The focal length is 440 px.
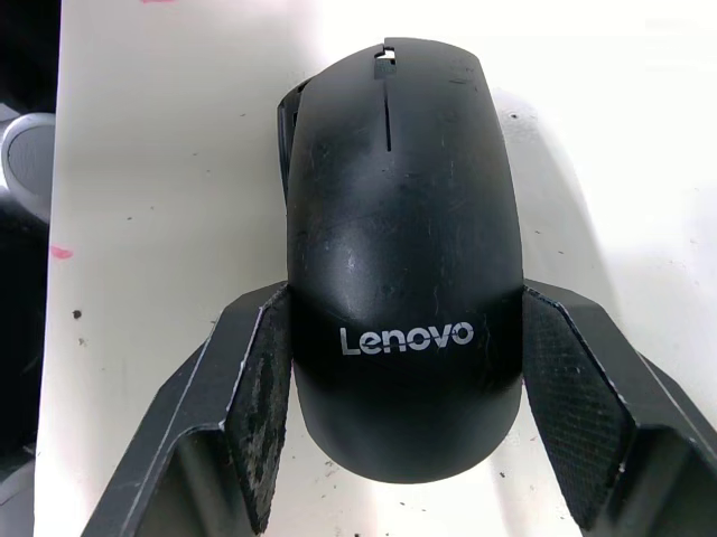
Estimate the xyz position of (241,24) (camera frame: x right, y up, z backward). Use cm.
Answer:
(-4.4, 9.1, -16.6)

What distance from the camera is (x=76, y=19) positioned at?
0.577ft

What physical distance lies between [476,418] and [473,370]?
0.41 inches

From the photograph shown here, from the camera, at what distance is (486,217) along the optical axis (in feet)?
0.298

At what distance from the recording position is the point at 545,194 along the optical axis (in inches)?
5.54

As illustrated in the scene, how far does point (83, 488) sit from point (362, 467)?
10.7 centimetres

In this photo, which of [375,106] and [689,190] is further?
[689,190]

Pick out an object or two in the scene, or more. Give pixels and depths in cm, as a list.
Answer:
- mouse cover (397,256): 8.5 cm

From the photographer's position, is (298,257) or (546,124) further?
(546,124)

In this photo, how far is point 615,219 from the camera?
137mm

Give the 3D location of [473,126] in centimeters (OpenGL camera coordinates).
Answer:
(2.6, 3.1, -10.0)

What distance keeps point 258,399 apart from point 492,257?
0.171ft

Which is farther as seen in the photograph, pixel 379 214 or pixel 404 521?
pixel 404 521

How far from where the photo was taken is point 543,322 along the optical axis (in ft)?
0.261

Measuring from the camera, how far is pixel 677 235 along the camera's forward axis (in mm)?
134

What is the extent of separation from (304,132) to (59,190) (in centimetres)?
11.2

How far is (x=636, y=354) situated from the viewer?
63mm

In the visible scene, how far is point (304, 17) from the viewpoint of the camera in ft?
0.537
